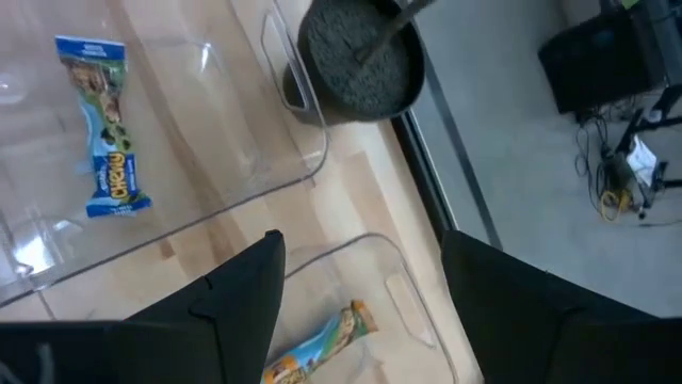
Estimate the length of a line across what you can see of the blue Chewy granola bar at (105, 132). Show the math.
True span ≈ 13.1 cm
Edges: (89, 38), (119, 215)
Apparent span = sqrt((119 - 89)^2 + (215 - 38)^2) = 180 px
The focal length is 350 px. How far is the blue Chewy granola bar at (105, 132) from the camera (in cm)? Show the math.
Distance = focal length * true span / apparent span = 350 * 13.1 / 180 = 25.5 cm
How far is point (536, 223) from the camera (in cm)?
227.0
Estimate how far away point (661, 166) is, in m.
3.097
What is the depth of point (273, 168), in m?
0.334
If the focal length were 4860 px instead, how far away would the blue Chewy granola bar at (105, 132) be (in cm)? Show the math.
Distance = focal length * true span / apparent span = 4860 * 13.1 / 180 = 353.7 cm
